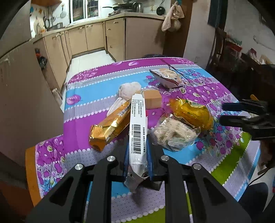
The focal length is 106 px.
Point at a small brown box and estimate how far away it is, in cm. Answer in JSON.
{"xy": [152, 98], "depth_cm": 20.9}
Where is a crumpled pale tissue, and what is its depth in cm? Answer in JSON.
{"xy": [129, 90], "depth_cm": 21.9}
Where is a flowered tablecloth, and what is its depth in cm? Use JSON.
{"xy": [214, 89], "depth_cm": 31.1}
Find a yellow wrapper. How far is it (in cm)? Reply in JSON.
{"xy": [191, 113], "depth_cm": 18.2}
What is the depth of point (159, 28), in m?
0.888
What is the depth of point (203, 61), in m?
1.204
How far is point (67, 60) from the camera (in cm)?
134.5
